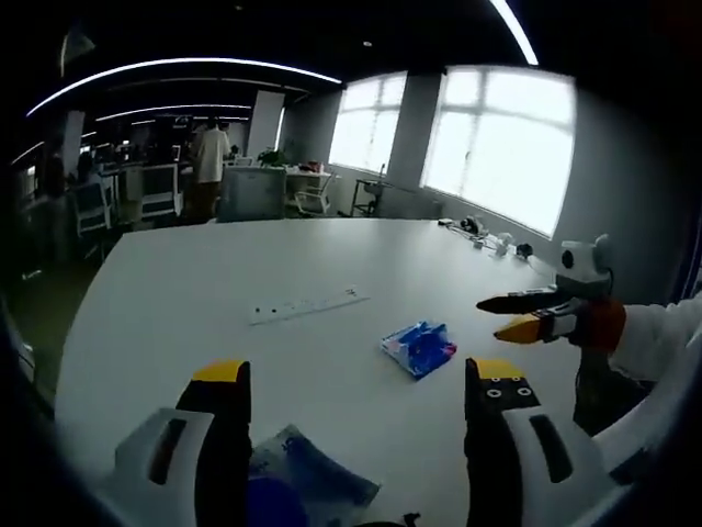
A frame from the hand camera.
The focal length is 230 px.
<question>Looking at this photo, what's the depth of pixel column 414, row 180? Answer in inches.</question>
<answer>111.2 inches</answer>
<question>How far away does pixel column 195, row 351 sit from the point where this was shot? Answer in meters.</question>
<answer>0.289 meters</answer>
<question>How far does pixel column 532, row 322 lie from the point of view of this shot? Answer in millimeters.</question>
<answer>168 millimeters</answer>
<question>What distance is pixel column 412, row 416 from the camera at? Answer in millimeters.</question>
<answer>275 millimeters</answer>
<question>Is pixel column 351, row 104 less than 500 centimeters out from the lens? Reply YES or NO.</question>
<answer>YES</answer>
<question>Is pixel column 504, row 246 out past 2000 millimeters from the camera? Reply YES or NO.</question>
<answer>NO</answer>
